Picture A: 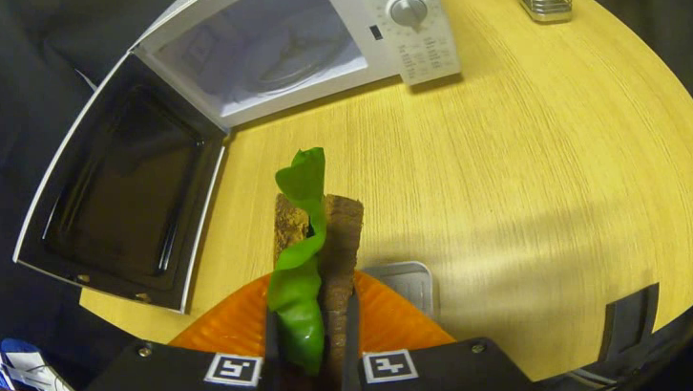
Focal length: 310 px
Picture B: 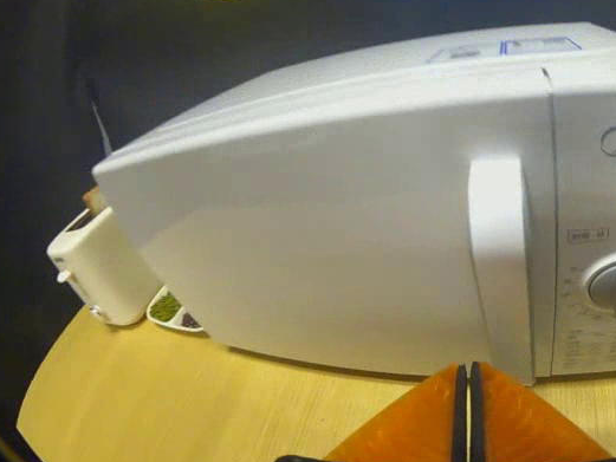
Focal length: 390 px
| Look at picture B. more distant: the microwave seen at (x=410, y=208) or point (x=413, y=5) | Point (x=413, y=5). |
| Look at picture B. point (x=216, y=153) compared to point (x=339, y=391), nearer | Point (x=216, y=153). |
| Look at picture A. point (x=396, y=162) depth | 350 mm. |
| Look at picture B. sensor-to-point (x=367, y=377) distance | 311 mm. |
